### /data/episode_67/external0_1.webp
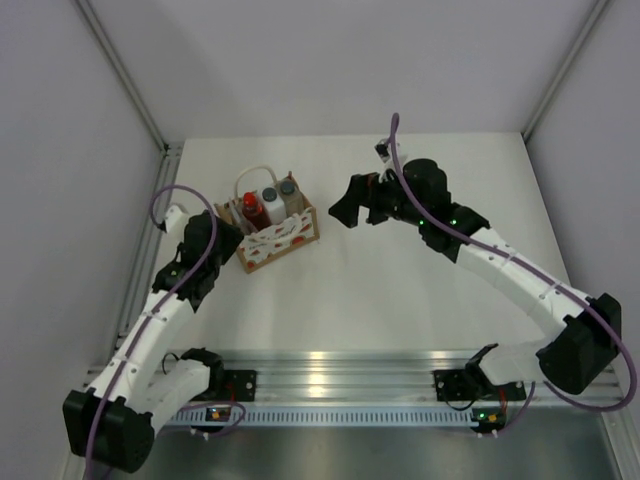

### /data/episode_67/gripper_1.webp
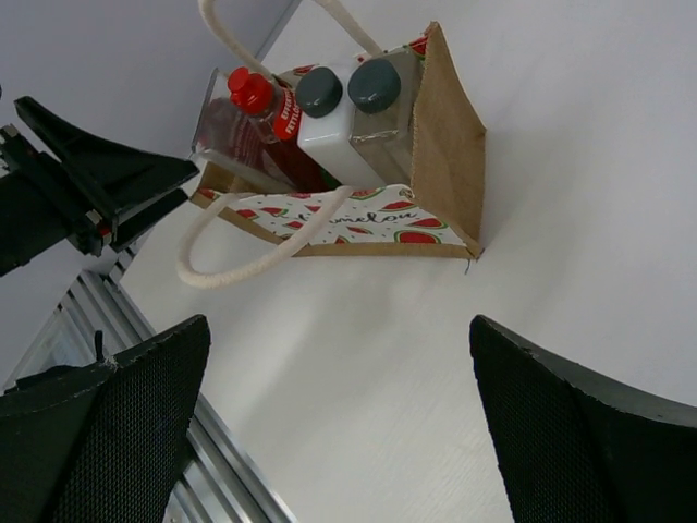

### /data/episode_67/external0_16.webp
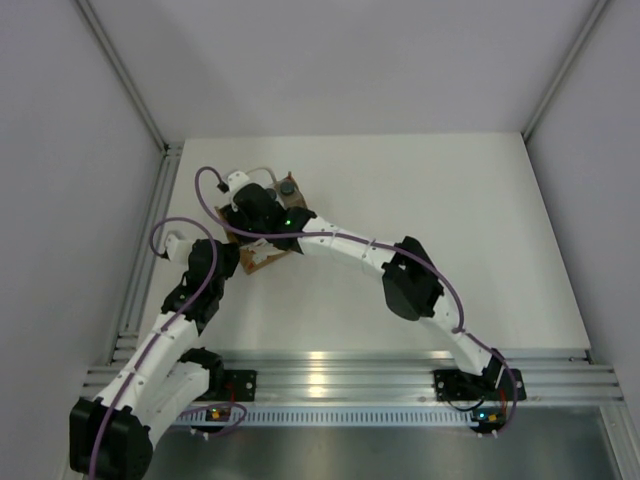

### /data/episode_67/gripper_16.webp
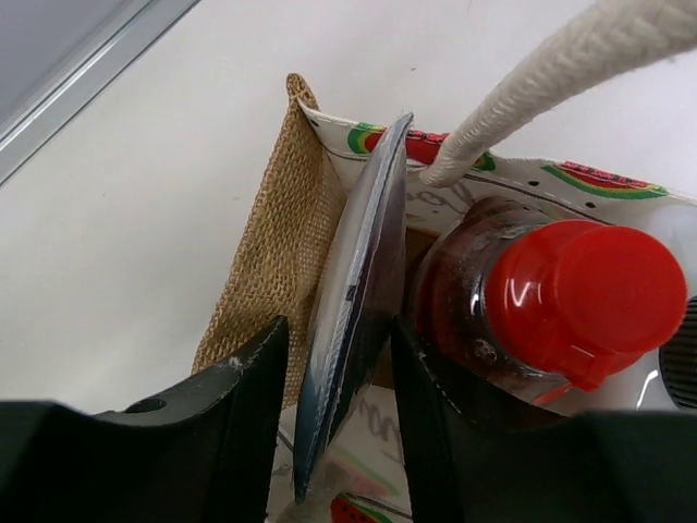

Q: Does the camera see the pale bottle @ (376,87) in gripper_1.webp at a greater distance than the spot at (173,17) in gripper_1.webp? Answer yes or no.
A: No
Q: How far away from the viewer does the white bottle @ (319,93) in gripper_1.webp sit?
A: Roughly 30.6 cm from the viewpoint.
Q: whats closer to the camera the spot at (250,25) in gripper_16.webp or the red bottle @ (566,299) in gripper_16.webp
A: Closer: the red bottle @ (566,299) in gripper_16.webp
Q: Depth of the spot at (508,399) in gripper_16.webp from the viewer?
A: About 8.0 cm from the camera.
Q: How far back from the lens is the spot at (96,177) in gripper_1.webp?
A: About 29.2 cm from the camera.
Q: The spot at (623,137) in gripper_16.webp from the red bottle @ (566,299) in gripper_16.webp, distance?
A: About 26.3 cm, straight-line.
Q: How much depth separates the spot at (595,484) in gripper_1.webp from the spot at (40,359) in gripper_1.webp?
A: 62.5 cm behind.
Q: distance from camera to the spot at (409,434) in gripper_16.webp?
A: Around 10.5 cm.
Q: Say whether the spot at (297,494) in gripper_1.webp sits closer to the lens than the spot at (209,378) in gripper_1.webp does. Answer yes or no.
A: Yes
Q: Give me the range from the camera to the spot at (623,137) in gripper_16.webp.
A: The camera is 26.9 cm from the spot at (623,137) in gripper_16.webp.
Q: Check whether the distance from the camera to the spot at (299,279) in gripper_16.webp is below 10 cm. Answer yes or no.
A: No
